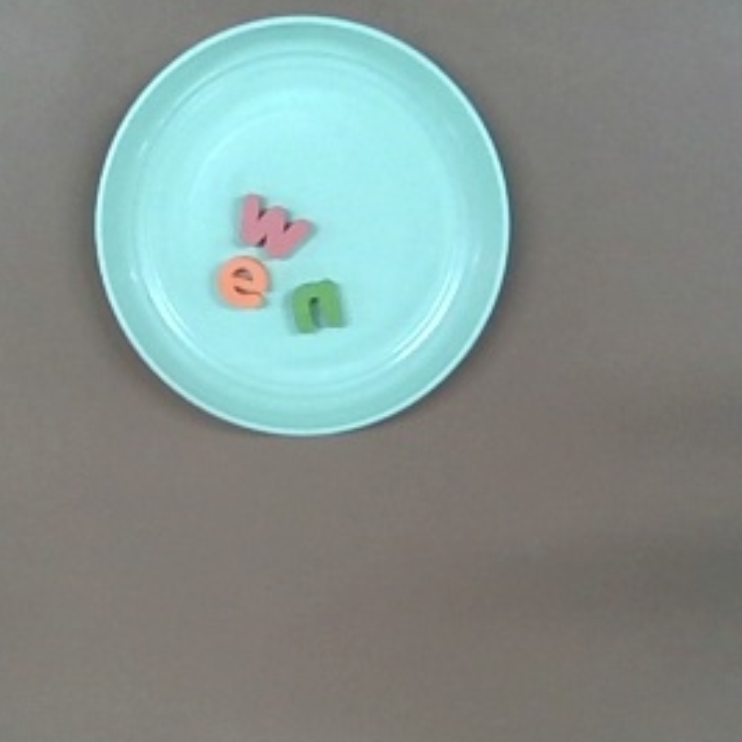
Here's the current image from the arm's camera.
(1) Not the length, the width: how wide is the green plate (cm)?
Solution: 20.0
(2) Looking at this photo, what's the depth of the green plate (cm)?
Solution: 51.7
